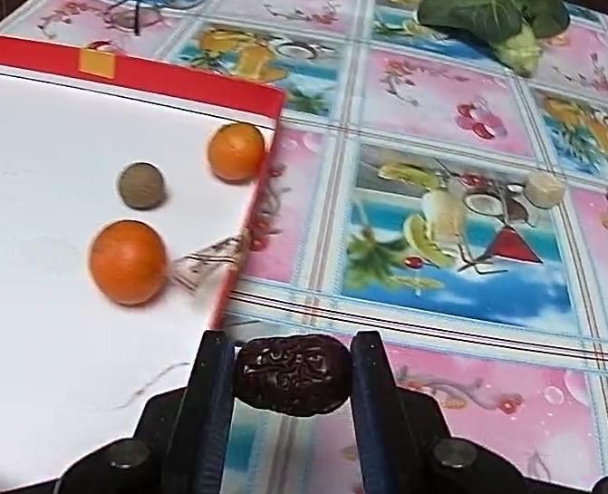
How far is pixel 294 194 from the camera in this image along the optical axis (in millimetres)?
298

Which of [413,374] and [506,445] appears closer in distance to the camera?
[506,445]

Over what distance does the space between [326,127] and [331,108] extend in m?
0.03

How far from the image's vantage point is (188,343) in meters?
0.22

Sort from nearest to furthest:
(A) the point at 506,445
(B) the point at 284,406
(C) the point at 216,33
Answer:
1. (B) the point at 284,406
2. (A) the point at 506,445
3. (C) the point at 216,33

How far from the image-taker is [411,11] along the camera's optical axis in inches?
20.29

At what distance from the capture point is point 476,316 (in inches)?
9.90

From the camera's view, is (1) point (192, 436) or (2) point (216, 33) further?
(2) point (216, 33)

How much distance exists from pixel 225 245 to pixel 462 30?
40.8 centimetres

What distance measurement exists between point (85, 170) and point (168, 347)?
4.64 inches

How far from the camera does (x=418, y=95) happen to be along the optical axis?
39.7cm

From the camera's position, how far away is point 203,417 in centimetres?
9.1

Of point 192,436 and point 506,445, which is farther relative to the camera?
point 506,445

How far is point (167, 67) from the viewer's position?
318 millimetres

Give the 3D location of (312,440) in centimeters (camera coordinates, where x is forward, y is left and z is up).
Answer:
(19.8, -0.3, -7.2)

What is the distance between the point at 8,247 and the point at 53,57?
0.15 meters

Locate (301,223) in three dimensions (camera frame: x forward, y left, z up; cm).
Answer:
(28.3, 0.1, 1.2)

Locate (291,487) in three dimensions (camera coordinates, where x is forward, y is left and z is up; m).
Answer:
(0.184, 0.004, -0.084)

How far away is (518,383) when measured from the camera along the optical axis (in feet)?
0.74

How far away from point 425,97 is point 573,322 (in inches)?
8.22

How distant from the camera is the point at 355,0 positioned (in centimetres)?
51.6

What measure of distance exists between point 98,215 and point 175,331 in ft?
0.25

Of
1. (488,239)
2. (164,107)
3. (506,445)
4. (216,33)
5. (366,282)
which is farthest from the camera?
(216,33)
